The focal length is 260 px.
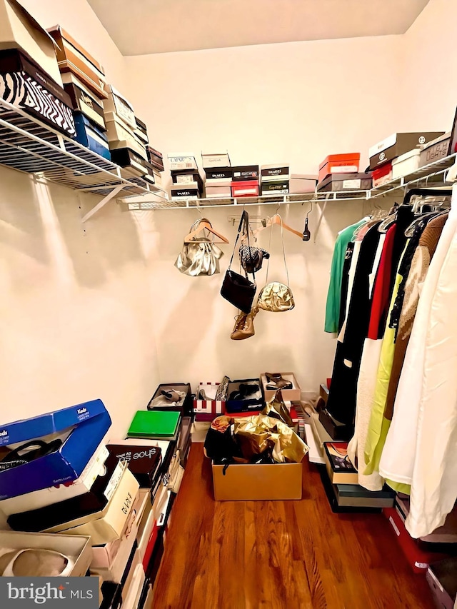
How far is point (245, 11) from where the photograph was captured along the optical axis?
149cm

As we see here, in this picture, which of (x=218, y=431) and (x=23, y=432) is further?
(x=218, y=431)

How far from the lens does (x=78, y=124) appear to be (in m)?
0.87

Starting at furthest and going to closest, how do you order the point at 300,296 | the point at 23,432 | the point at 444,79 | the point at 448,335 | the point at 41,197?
the point at 300,296
the point at 444,79
the point at 41,197
the point at 448,335
the point at 23,432

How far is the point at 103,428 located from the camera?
81cm

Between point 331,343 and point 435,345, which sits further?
point 331,343

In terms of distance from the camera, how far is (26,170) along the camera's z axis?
948mm

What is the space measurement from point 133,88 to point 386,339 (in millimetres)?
2237

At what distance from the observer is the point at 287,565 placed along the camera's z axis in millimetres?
1275

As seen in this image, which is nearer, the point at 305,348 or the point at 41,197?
the point at 41,197

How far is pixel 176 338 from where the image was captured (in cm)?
225

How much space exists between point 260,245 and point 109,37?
1.59m

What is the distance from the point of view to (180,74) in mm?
1790

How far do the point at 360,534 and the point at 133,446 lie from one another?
130 centimetres

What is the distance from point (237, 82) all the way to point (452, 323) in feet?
6.46

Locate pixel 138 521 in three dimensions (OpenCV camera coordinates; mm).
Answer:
(-360, 865, 1040)

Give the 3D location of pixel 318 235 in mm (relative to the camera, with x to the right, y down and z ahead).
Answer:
(690, -533, 2010)

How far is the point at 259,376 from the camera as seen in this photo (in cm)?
231

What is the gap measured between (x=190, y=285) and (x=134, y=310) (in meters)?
0.49

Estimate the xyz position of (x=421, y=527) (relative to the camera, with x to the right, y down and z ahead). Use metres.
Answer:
(0.62, 0.72, 0.84)

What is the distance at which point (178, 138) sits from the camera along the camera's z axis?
1.88m

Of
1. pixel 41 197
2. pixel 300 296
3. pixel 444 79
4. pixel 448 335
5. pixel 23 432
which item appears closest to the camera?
pixel 23 432

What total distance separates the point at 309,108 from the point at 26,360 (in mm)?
2185
